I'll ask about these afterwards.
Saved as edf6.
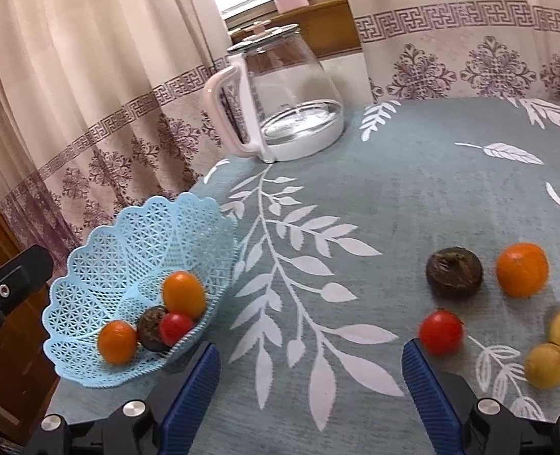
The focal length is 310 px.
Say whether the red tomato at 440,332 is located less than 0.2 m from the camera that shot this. Yes.
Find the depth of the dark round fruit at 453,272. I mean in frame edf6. ~0.183 m.
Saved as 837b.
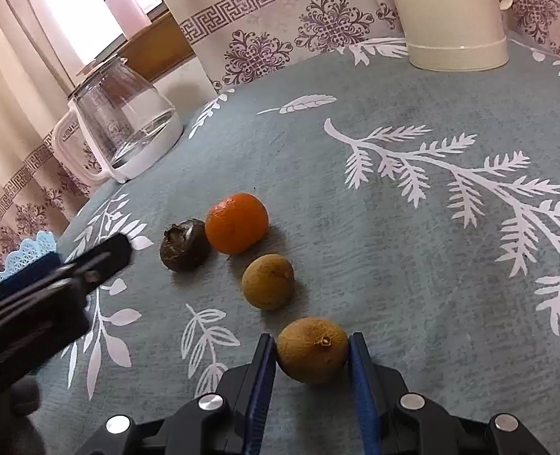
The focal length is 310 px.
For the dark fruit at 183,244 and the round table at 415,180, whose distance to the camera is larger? The dark fruit.
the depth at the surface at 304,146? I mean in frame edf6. ~0.446 m.
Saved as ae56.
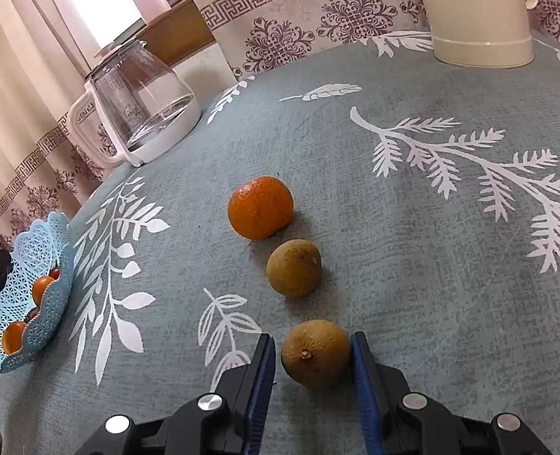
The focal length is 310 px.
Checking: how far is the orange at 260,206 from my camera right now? ~0.178 m.
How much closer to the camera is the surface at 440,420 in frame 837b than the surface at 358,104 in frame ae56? 0.206 m.
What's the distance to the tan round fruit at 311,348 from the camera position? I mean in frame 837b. ~0.108 m.
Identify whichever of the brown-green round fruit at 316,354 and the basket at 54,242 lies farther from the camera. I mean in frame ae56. The basket.
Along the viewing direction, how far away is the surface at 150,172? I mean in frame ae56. ~0.403 m.
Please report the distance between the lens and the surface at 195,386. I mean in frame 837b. ~0.145 m.
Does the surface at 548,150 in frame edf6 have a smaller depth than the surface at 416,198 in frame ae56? No.
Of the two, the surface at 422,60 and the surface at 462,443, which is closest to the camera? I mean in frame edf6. The surface at 462,443.
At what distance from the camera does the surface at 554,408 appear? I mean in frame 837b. ~0.064 m.
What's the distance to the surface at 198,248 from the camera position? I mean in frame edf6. ~0.319 m.
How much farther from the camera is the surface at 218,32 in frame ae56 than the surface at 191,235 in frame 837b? 0.268 m.
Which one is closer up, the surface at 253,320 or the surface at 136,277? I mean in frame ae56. The surface at 253,320.
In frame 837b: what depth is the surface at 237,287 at ~0.182 m.
